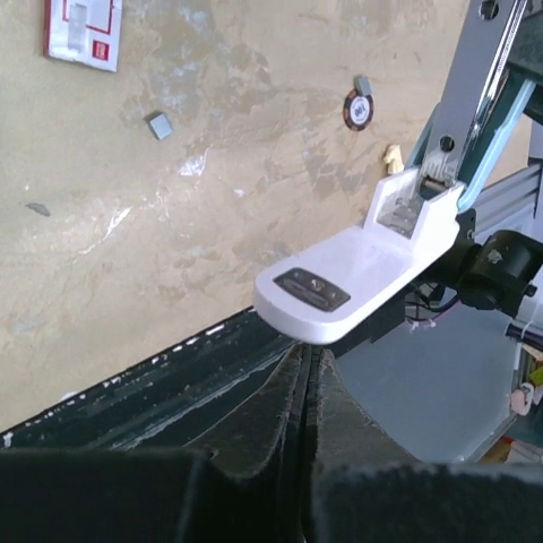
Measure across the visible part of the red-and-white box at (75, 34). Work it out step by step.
True span: about 3.9 cm
Endpoints: (47, 33), (119, 36)
Span in pixels = sqrt((119 - 47)^2 + (36 - 33)^2) = 72 px
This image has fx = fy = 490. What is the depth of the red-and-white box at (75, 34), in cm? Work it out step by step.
Distance = focal length * true span / span in pixels = 490 * 3.9 / 72 = 26.5 cm
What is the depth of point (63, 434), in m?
0.360
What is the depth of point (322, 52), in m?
0.421
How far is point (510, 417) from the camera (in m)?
1.056
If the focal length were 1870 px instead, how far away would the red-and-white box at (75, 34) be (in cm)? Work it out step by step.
Distance = focal length * true span / span in pixels = 1870 * 3.9 / 72 = 101.3 cm
